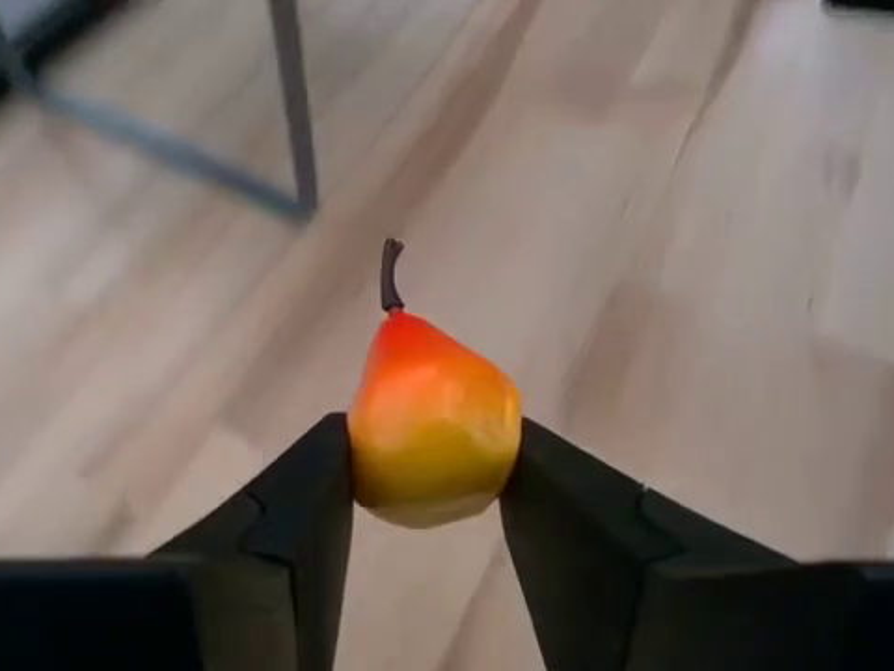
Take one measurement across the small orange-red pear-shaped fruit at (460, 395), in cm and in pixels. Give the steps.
Real size ≈ 2.5 cm
Endpoints: (364, 375), (519, 408)
Size in pixels = sqrt((519 - 364)^2 + (408 - 375)^2) = 158 px
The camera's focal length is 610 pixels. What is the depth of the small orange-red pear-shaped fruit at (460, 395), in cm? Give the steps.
Depth = focal length * real size / size in pixels = 610 * 2.5 / 158 = 9.7 cm
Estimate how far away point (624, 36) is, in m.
0.397
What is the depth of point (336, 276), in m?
0.315
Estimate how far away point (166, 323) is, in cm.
30.5
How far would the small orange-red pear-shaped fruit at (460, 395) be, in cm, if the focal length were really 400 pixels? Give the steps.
Depth = focal length * real size / size in pixels = 400 * 2.5 / 158 = 6.3 cm
